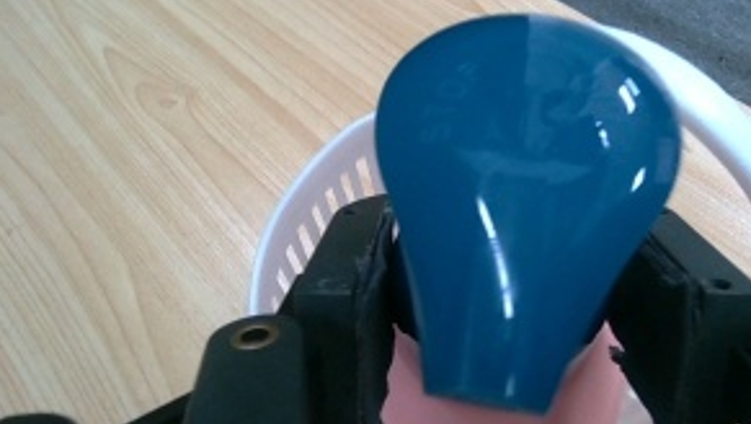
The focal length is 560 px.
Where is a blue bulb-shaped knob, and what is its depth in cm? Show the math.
Pixel: (530, 125)
Endpoints: (529, 16), (529, 409)
Span in pixels = 409 - 16 = 393 px
Physical span ≈ 5.5 cm
Distance from the camera = focal length * physical span / span in pixels = 560 * 5.5 / 393 = 7.8 cm
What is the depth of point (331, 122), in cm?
28.1
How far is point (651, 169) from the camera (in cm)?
7.6
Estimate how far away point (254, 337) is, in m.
0.071
